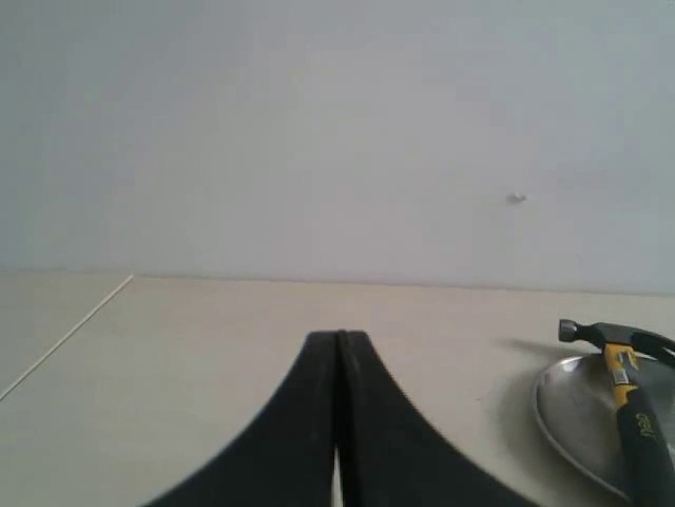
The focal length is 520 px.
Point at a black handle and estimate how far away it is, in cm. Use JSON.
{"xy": [650, 470], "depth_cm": 35.0}
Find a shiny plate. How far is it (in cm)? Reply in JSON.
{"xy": [573, 398], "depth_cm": 47.3}
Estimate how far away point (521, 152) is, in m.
0.636
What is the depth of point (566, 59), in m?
0.590
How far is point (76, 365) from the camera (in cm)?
53.6
